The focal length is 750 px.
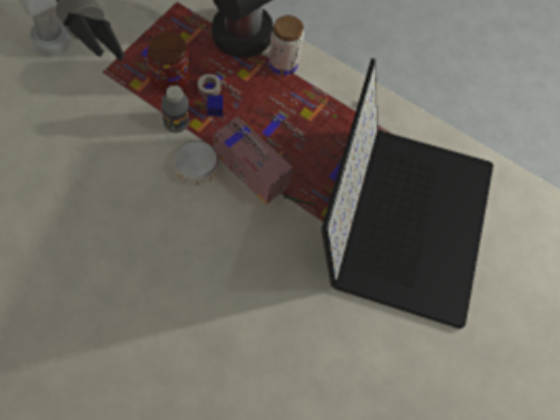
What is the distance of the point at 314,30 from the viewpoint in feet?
8.273

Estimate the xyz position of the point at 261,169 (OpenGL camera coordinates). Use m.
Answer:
(-0.034, 0.075, -1.378)

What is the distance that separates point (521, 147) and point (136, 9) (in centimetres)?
133.0

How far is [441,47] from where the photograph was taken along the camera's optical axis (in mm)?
2534

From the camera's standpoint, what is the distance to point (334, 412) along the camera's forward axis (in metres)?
1.275

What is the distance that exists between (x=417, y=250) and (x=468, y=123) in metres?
1.114

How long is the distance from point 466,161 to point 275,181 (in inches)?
15.62

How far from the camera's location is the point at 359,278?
1370 mm

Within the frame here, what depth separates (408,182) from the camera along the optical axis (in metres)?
1.467

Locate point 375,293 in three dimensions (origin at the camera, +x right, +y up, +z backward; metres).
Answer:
(0.168, -0.147, -1.361)

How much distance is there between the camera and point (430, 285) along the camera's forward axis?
137.8cm

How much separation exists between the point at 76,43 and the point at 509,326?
1.024 meters

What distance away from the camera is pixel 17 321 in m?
1.287

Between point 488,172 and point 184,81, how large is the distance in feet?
2.057

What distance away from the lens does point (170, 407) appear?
1.251 meters

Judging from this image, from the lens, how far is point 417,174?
1.475 m

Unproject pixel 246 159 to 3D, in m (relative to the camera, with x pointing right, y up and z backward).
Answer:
(-0.061, 0.094, -1.384)
